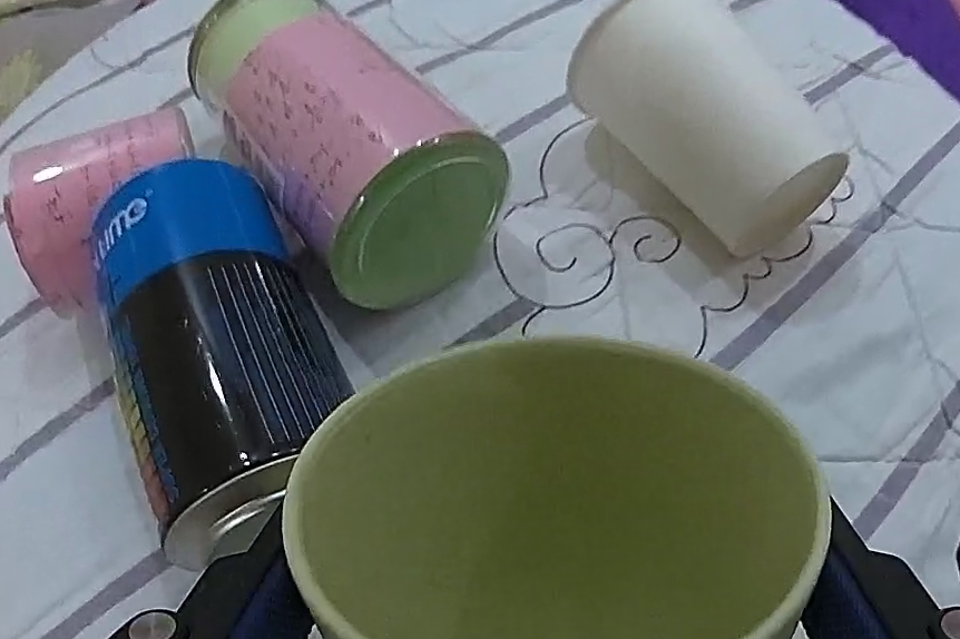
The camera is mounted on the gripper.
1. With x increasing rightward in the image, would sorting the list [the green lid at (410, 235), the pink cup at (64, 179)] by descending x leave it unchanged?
yes
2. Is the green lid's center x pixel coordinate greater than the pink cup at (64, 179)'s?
yes
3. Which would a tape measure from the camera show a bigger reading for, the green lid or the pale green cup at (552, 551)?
the green lid
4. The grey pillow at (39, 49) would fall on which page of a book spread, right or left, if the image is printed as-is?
left
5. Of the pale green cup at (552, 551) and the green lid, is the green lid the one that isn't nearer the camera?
yes
